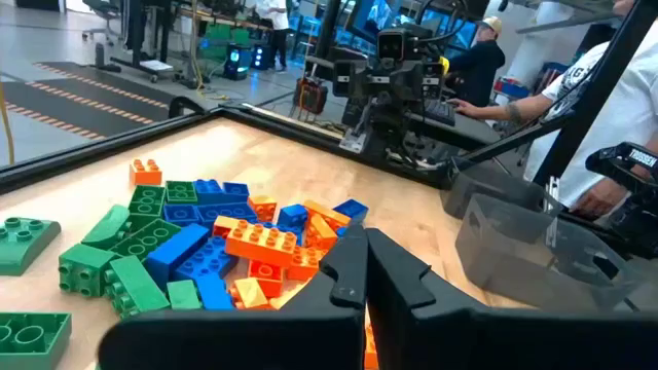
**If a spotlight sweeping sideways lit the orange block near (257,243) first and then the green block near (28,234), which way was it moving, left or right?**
left

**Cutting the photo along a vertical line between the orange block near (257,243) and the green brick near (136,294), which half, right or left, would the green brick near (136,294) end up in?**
left

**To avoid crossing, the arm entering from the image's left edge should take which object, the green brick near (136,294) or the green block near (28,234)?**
the green block

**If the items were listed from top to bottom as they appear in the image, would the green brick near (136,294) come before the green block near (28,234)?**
no

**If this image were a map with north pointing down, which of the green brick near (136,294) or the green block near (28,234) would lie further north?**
the green brick

